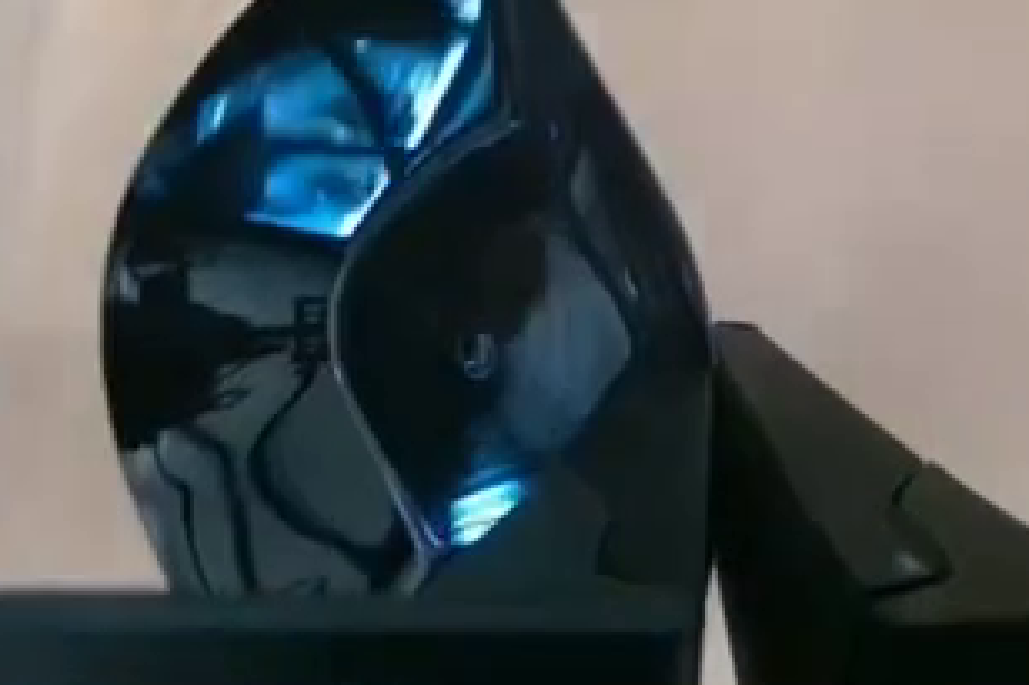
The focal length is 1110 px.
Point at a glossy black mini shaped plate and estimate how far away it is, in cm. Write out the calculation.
Pixel: (409, 319)
Edge pixels: (113, 227), (674, 221)
Size in pixels = √((674 − 113)² + (227 − 221)²) = 561 px
True size ≈ 5.5 cm
Depth = focal length × true size / size in pixels = 1110 × 5.5 / 561 = 10.9 cm
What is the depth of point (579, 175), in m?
0.105
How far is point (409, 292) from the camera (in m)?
0.105
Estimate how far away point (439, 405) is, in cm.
10.4
